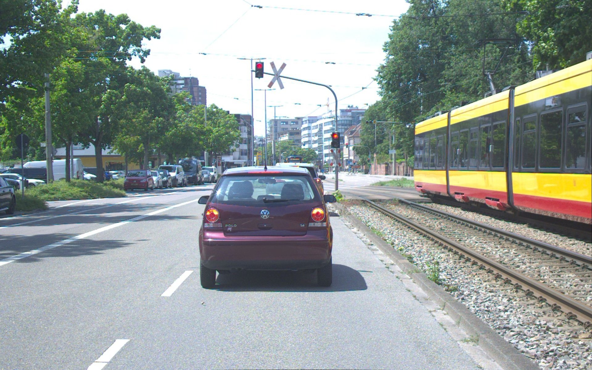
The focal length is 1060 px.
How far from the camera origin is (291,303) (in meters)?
11.3

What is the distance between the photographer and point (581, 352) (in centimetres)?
843

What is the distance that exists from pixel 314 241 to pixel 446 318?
2.25 m

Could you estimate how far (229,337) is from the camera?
30.0 feet

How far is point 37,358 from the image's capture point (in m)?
8.21

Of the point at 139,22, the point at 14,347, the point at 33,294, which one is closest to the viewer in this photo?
the point at 14,347

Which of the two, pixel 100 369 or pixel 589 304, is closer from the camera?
pixel 100 369

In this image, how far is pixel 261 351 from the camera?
840 centimetres

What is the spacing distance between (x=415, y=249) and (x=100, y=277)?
6.64 meters

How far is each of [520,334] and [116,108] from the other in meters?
61.8

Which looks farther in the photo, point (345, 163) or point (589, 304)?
point (345, 163)

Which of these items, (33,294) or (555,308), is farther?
(33,294)

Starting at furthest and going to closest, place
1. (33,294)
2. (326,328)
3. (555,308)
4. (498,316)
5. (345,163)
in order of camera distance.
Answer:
1. (345,163)
2. (33,294)
3. (555,308)
4. (498,316)
5. (326,328)

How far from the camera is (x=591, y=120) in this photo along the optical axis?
2019 centimetres

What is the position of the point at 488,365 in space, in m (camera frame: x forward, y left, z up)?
(8.05, -1.48, -1.40)

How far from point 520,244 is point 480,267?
438 centimetres

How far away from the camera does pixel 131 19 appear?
69.6 m

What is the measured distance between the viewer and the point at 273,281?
13.0 m

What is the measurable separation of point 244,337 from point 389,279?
16.1ft

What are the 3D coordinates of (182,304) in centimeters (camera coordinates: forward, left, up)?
(1124, 118, -130)

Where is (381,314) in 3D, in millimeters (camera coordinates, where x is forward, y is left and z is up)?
(10566, -873, -1329)

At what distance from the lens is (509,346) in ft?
27.4

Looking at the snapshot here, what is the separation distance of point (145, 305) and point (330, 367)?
3.81 meters
